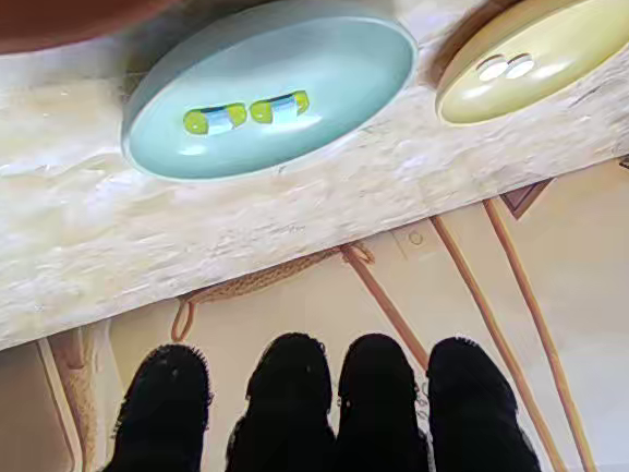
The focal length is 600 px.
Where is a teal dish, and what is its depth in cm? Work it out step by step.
Location: (293, 69)
Edges: (122, 142), (405, 31)
Span in the image = sqrt((405 - 122)**2 + (142 - 31)**2) = 304 px
Actual span ~ 9.2 cm
Distance from the camera = focal length * actual span / span in the image = 600 * 9.2 / 304 = 18.2 cm
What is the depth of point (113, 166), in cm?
23.6
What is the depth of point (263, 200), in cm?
35.1
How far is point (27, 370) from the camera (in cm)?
43.1
